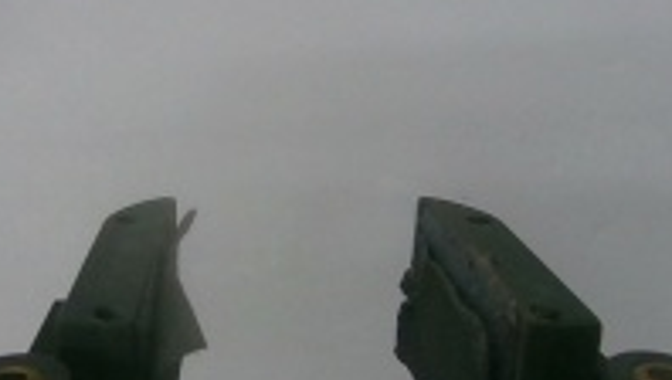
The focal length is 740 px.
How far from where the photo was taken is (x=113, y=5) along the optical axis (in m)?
0.230

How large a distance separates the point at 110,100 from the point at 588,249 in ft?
0.437

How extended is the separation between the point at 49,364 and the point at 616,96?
5.91 inches

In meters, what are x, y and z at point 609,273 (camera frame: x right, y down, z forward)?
(0.055, 0.017, 0.161)

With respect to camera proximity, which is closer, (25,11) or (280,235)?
(280,235)

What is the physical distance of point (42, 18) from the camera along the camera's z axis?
0.234m

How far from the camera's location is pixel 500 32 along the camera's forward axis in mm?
197

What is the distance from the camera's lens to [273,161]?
7.47 inches

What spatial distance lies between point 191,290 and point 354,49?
0.078 m

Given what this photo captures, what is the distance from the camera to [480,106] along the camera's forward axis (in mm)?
187

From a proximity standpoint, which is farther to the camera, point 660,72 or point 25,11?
point 25,11

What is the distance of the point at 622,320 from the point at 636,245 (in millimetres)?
17

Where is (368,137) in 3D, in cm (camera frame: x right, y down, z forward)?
(0.7, -1.3, 18.8)

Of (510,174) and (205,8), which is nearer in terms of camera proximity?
(510,174)

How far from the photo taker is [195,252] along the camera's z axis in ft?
0.591

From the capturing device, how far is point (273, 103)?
0.652 feet

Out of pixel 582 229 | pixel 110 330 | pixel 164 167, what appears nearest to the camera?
pixel 110 330

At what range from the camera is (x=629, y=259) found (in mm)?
162

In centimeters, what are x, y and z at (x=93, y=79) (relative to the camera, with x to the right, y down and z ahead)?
(-7.3, -3.3, 21.6)

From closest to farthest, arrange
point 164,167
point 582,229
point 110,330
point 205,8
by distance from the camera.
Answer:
point 110,330
point 582,229
point 164,167
point 205,8

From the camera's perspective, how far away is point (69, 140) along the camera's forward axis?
205mm

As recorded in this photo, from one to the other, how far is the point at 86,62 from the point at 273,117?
67mm
